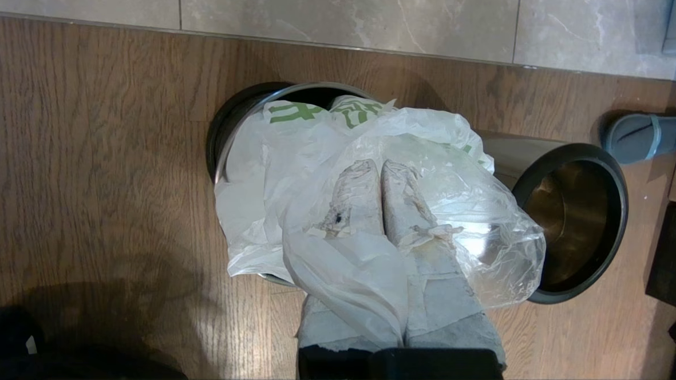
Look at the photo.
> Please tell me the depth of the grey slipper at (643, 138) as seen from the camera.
80.3cm
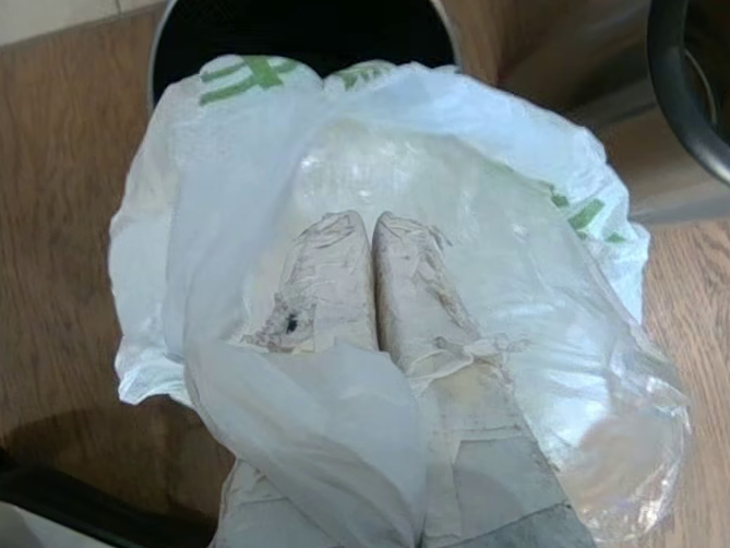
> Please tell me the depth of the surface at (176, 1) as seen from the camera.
43.4cm
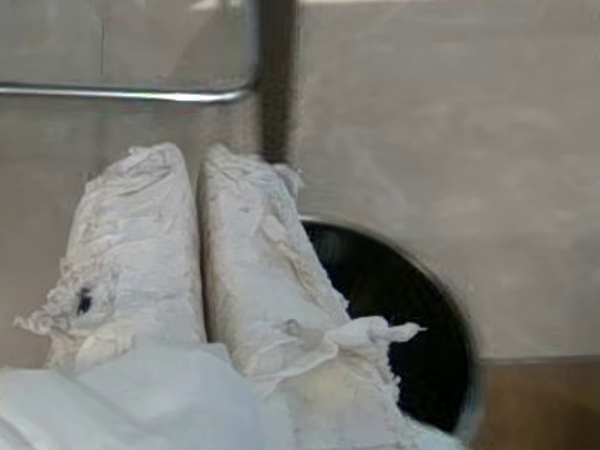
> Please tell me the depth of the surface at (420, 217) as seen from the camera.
104.6cm
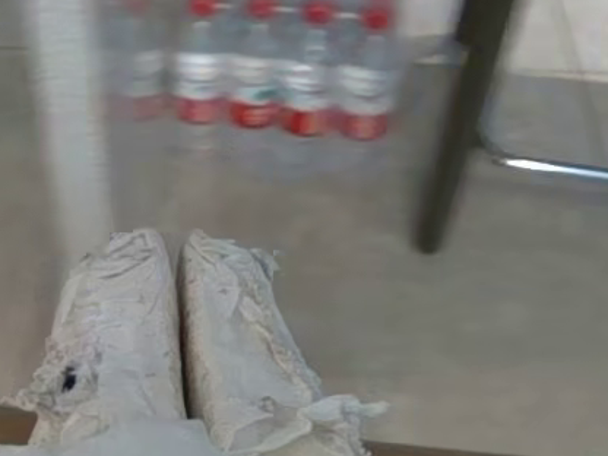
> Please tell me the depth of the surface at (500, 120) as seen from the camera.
128.6cm
